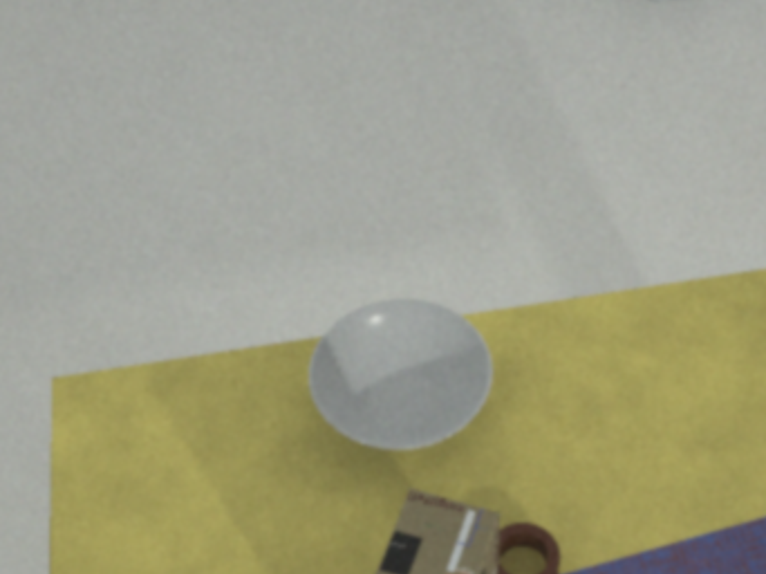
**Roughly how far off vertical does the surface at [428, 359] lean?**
55 degrees.

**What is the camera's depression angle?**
51 degrees.

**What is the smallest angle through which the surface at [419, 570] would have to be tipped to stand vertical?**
90 degrees.

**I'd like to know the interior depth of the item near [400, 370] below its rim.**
3.5 cm.

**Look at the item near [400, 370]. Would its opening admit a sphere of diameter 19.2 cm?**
No.

